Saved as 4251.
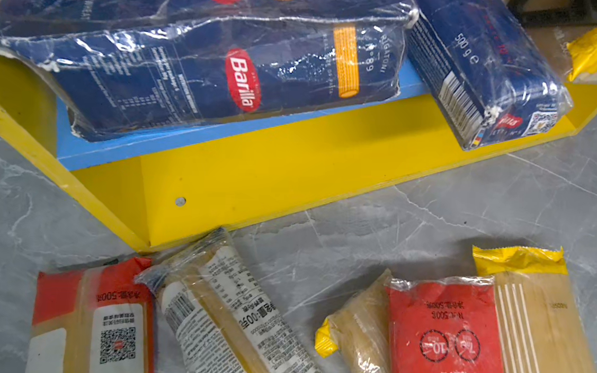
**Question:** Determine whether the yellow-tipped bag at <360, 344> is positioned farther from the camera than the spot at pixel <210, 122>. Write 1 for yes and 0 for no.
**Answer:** 1

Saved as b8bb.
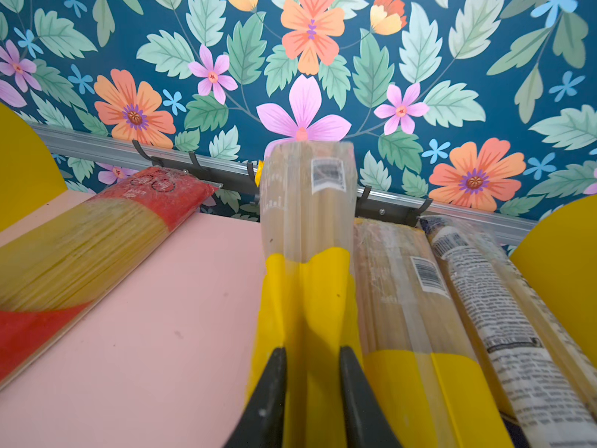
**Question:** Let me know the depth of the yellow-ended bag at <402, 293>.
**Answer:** about 18.5 centimetres

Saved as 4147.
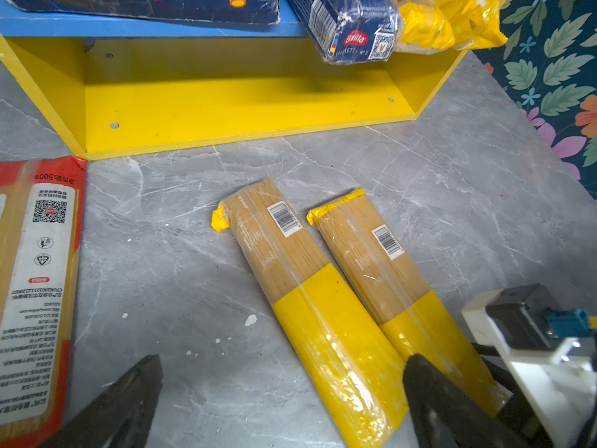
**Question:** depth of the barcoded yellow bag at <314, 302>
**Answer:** about 23.3 centimetres

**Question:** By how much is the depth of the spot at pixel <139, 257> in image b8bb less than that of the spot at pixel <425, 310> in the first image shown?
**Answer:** 4.4 centimetres

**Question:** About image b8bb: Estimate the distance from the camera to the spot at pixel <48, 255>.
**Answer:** about 17.7 centimetres

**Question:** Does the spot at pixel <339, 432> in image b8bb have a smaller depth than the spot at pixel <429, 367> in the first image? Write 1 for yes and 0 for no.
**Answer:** 1

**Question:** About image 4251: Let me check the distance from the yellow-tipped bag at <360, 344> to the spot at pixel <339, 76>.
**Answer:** about 18.9 centimetres

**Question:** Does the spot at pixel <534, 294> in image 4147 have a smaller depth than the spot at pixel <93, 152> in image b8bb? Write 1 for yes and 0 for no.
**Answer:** 1

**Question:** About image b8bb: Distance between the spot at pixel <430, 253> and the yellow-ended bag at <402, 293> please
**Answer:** about 7.0 centimetres

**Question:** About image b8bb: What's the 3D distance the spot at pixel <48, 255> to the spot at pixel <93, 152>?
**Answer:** about 29.0 centimetres

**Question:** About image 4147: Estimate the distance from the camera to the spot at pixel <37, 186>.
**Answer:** about 23.3 centimetres

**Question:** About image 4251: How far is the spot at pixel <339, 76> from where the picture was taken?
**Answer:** about 21.1 centimetres

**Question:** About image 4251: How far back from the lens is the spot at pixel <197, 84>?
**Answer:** about 19.7 centimetres

